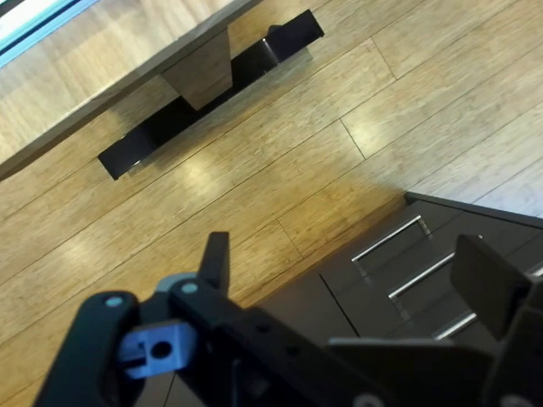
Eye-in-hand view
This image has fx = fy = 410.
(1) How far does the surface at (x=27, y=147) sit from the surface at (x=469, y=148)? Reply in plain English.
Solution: 113.2 centimetres
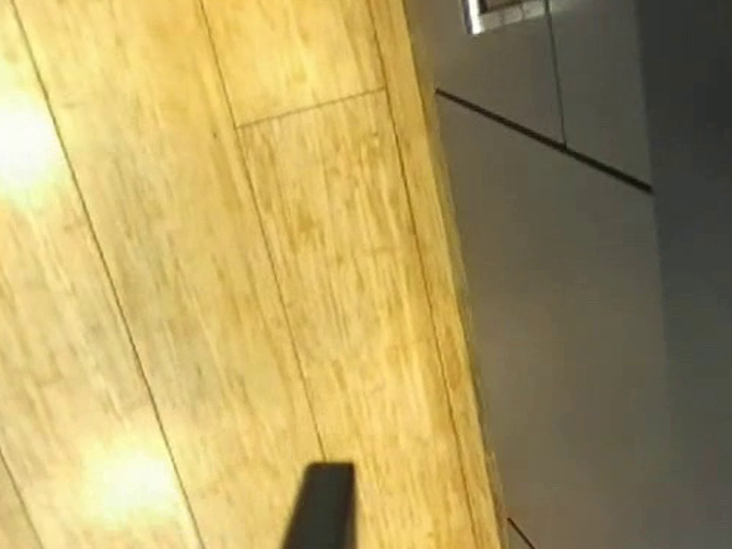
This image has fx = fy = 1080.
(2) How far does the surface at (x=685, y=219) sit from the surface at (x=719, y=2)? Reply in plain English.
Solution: 11.8 centimetres
